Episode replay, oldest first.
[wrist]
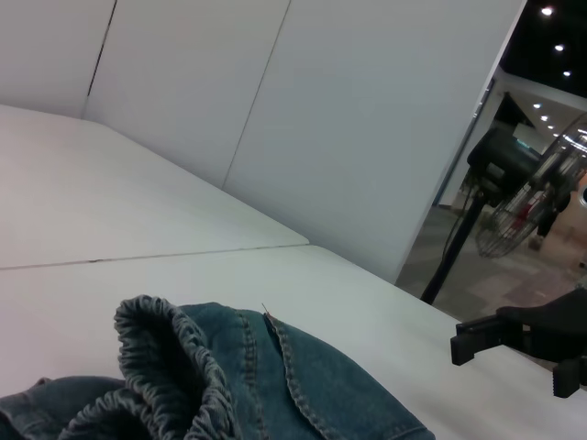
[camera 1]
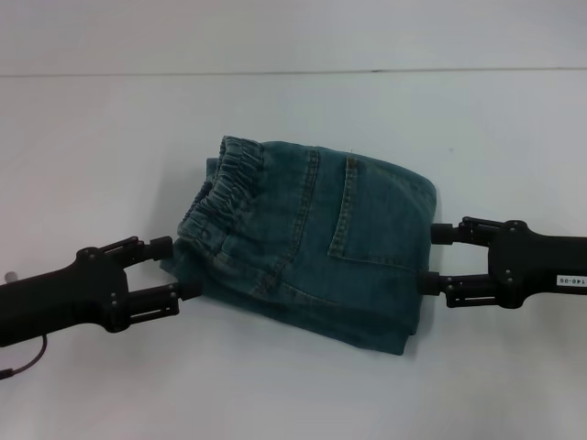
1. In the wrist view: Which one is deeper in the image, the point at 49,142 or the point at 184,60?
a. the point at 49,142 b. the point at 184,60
b
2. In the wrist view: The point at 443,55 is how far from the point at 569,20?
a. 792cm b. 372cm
b
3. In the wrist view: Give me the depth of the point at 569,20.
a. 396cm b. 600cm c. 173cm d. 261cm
a
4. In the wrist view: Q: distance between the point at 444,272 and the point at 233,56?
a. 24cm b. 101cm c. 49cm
b
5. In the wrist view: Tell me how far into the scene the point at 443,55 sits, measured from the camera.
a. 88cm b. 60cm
a
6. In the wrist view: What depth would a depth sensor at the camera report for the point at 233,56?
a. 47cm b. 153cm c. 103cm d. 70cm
c
